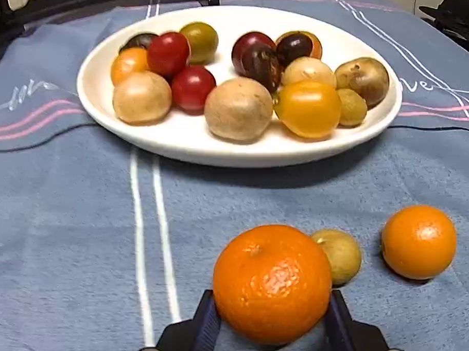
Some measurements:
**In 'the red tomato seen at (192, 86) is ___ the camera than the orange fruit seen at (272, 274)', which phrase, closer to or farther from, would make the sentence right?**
Farther from.

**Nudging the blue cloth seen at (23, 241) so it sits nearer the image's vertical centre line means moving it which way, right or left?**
Right.

